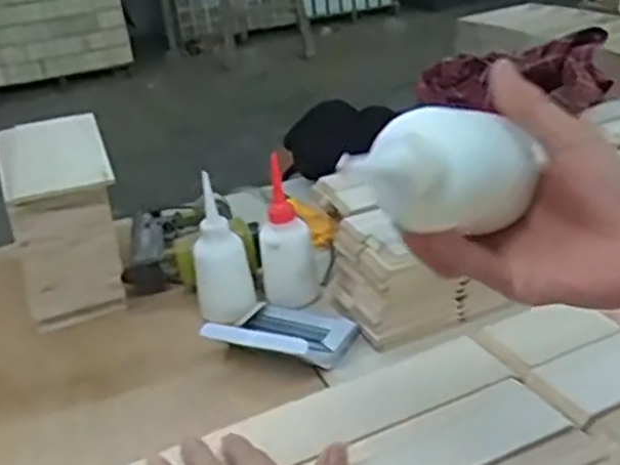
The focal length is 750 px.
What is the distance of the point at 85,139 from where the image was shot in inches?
35.27

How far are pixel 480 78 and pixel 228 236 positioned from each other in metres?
0.459

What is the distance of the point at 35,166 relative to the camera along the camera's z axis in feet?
2.789

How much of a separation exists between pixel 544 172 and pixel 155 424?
447mm

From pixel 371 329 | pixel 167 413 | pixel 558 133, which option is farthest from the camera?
pixel 371 329

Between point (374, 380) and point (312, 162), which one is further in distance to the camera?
point (312, 162)

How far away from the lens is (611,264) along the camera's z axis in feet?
1.123

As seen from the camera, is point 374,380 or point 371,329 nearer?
point 374,380

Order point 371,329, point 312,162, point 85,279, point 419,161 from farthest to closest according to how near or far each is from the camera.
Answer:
1. point 312,162
2. point 85,279
3. point 371,329
4. point 419,161

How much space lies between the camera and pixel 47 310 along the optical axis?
833 millimetres

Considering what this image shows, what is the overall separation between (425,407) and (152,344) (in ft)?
1.267

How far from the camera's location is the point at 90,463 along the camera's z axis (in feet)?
2.109

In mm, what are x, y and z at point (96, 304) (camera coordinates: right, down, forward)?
(-243, 82, 856)

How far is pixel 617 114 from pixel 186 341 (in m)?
0.659

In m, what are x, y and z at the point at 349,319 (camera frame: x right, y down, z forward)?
(0.042, 0.091, 0.787)

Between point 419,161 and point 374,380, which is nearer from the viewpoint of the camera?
point 419,161

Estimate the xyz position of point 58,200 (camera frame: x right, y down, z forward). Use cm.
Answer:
(-26.0, -3.3, 77.7)

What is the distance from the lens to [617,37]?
68.63 inches

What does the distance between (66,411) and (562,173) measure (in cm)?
54.0

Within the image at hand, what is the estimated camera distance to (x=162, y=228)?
1005 millimetres

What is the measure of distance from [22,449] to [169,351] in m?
0.168

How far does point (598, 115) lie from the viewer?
1.039 metres

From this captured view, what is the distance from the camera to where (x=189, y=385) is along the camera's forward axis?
2.372 feet
